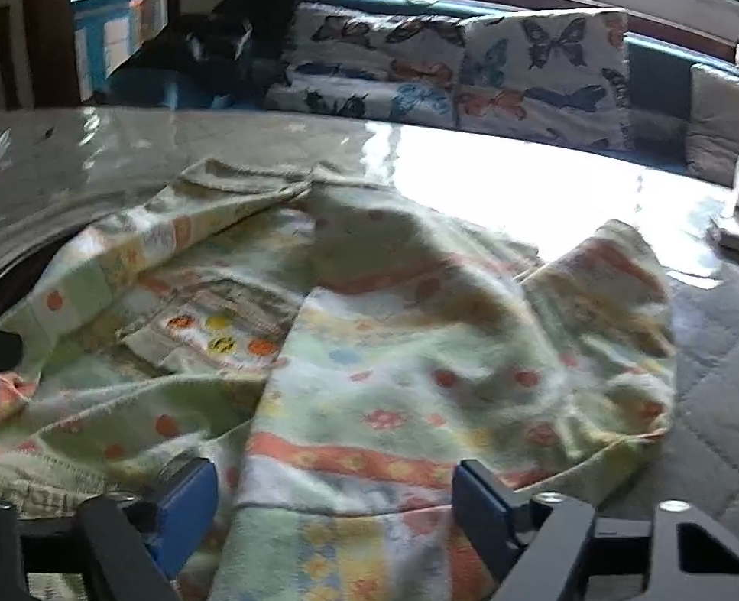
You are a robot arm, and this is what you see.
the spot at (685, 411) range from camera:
236 millimetres.
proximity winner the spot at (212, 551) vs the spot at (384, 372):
The spot at (212, 551).
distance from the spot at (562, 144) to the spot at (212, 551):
1752 millimetres.
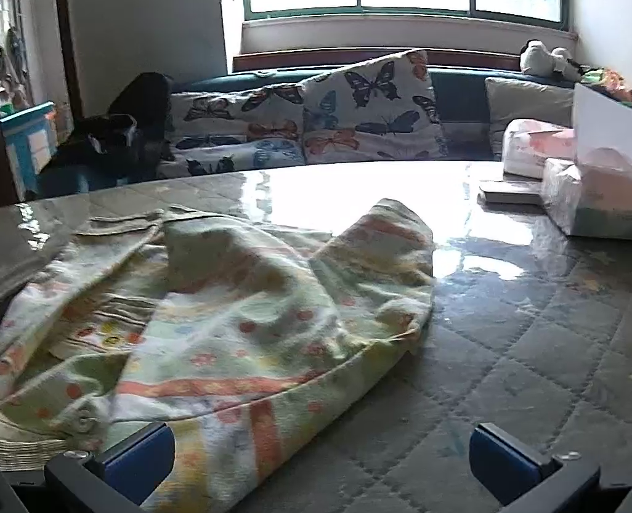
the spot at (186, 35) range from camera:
1936 millimetres.
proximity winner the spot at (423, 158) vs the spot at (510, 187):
The spot at (510, 187).
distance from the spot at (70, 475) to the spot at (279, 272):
222 millimetres.
